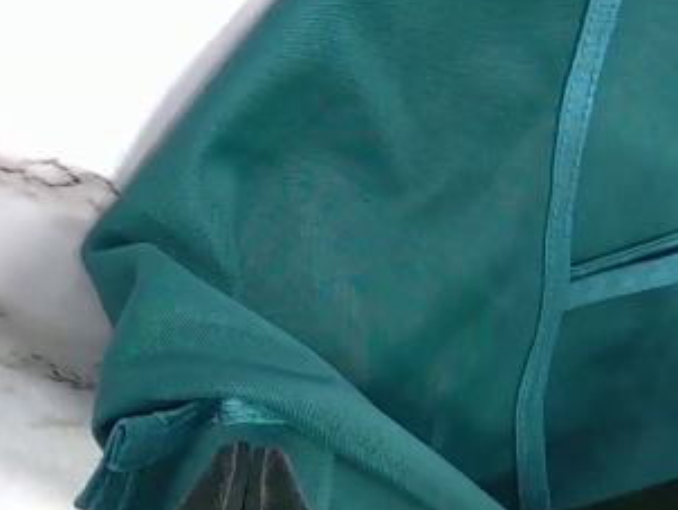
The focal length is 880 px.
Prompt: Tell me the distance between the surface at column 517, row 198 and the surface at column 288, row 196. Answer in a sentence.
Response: My estimate is 2.4 inches.

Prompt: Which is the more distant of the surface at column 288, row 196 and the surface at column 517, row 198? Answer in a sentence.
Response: The surface at column 517, row 198, it's more distant.

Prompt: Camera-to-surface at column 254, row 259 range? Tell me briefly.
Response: Maybe 7.3 inches.

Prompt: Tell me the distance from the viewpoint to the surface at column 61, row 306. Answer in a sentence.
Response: It's about 6.8 inches away.

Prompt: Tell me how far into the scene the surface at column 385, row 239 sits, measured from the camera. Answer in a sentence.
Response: The depth is 8.0 inches.

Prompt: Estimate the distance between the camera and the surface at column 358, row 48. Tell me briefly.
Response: 7.1 inches from the camera.

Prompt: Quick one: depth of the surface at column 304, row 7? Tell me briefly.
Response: Roughly 6.8 inches from the viewpoint.

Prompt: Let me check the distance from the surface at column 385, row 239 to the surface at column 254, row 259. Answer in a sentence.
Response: The distance is about 1.3 inches.

